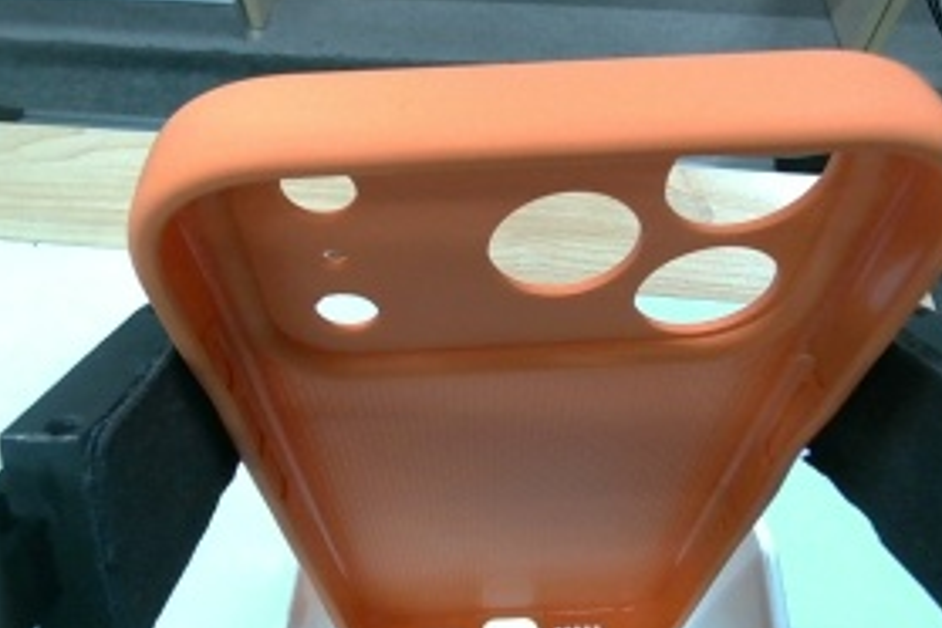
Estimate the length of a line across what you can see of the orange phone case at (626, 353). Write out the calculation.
Actual size: about 6.8 cm
Opposite edges: (200, 374), (888, 341)
Size in pixels = sqrt((888 - 200)^2 + (374 - 341)^2) = 689 px
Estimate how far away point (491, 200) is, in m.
0.068
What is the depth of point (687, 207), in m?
0.340
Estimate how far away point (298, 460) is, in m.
0.098
